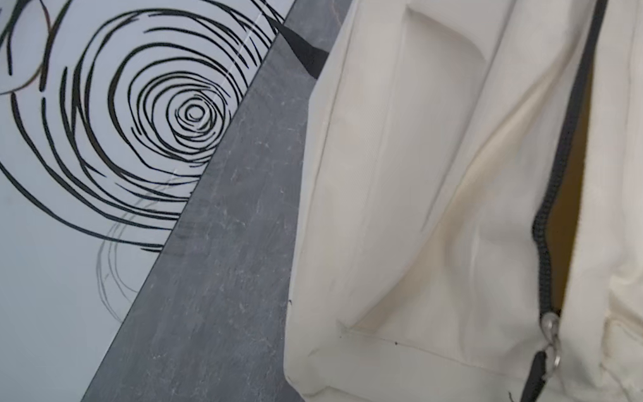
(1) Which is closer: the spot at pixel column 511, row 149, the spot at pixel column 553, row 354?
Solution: the spot at pixel column 553, row 354
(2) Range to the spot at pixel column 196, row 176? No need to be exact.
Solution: ~22 inches
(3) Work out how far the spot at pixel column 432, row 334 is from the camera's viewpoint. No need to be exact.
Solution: ~8 inches
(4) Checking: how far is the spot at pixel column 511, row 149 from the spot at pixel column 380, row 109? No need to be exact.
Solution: ~5 inches
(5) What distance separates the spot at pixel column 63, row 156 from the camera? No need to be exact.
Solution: ~20 inches
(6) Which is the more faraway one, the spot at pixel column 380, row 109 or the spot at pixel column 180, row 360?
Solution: the spot at pixel column 180, row 360
